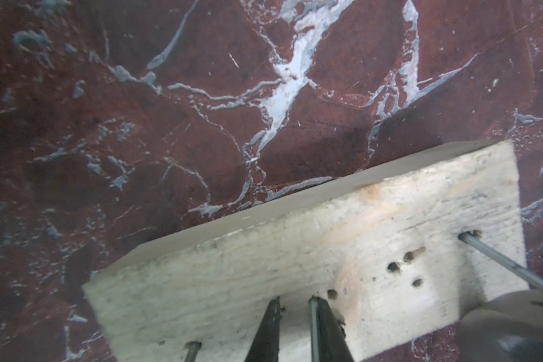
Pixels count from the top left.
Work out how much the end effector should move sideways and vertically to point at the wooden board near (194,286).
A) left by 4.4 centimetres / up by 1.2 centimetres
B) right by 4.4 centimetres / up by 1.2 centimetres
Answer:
A)
